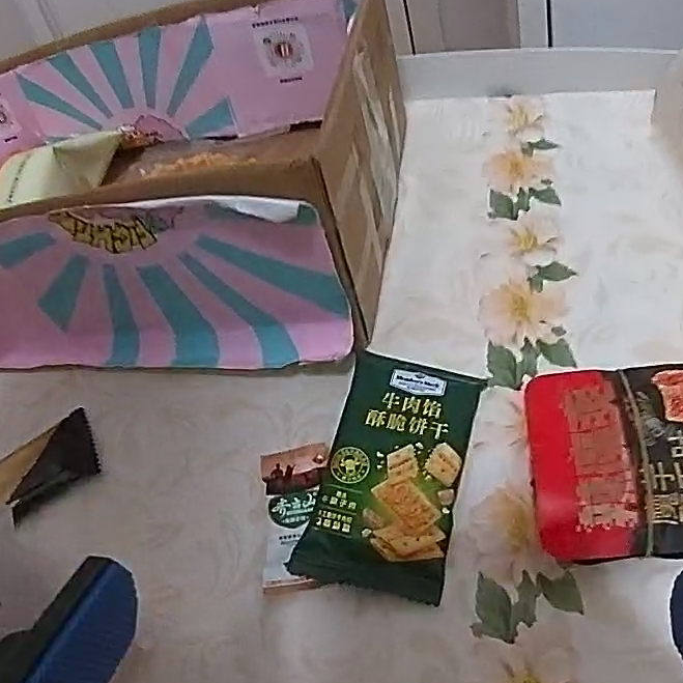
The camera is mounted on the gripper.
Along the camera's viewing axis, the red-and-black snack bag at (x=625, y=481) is 202 millimetres out.
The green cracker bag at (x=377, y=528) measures 46 millimetres across.
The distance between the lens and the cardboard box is 208 millimetres.
